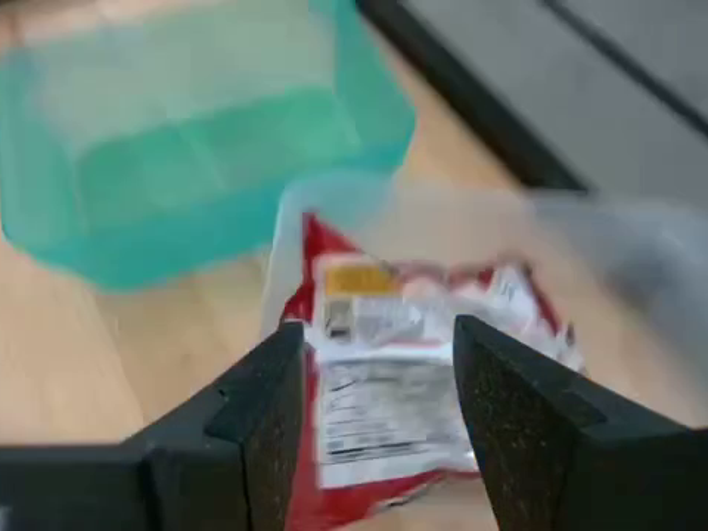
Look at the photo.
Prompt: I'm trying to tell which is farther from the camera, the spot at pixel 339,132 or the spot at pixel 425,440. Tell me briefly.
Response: The spot at pixel 339,132 is the farther one.

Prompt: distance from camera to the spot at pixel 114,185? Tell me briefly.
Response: It's 10.7 inches away.

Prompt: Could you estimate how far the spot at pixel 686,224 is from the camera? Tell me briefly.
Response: Roughly 8.0 inches.

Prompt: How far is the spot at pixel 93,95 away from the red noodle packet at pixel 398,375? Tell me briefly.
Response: It comes to 10.6 inches.

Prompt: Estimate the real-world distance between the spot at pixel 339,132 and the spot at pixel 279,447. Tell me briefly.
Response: About 9.7 inches, straight-line.

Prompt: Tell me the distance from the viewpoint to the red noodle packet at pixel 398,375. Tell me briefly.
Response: That's 6.7 inches.

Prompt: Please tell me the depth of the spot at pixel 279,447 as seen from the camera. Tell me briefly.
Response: About 3.0 inches.

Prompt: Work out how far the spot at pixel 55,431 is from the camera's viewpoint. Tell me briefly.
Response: The camera is 8.5 inches from the spot at pixel 55,431.

